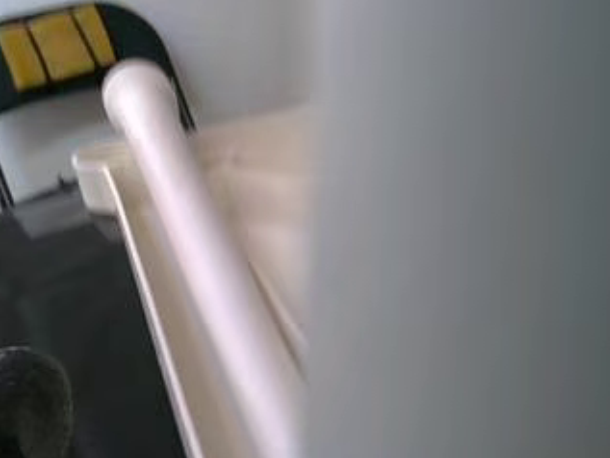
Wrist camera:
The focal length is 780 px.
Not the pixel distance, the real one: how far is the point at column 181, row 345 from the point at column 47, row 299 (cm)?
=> Around 16.5 cm, point to point.
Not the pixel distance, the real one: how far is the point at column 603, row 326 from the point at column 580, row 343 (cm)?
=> Around 0.3 cm, point to point.
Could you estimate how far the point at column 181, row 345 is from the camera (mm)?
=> Around 314 mm.
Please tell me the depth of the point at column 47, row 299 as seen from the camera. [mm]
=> The point at column 47, row 299 sits about 445 mm away.
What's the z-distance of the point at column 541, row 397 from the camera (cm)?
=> It's about 8.1 cm away.
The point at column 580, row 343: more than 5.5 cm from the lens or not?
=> yes
